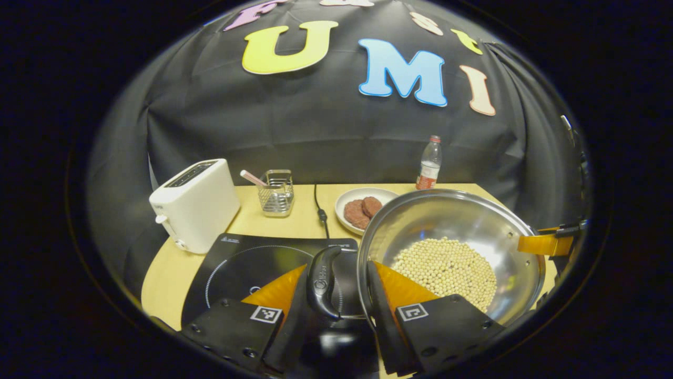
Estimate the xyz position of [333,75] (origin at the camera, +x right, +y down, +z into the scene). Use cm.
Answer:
(-1.1, -41.7, 40.5)

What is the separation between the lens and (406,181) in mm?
634

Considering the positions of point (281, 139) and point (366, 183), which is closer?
point (281, 139)

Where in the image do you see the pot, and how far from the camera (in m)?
[451, 247], 0.199 m

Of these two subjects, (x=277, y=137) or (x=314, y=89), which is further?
(x=277, y=137)

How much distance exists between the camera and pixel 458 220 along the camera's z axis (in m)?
0.215

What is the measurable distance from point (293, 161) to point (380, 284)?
53.3 centimetres

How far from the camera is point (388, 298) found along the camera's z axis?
0.253ft

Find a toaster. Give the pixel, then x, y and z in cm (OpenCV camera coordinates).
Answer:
(196, 204), at (-29.5, 2.8, 26.1)

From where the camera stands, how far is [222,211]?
0.364 metres

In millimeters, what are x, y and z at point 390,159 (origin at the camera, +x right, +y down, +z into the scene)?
(196, -139, 578)

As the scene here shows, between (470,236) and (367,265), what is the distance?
0.209 meters

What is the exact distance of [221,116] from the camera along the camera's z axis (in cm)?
41.4

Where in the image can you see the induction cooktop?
(252, 262)

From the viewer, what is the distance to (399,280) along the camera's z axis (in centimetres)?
9.9

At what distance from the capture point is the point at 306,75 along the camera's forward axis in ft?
1.294

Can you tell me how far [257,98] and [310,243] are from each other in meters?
0.505

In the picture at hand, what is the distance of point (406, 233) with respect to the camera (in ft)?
0.685

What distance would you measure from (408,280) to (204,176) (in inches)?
16.26
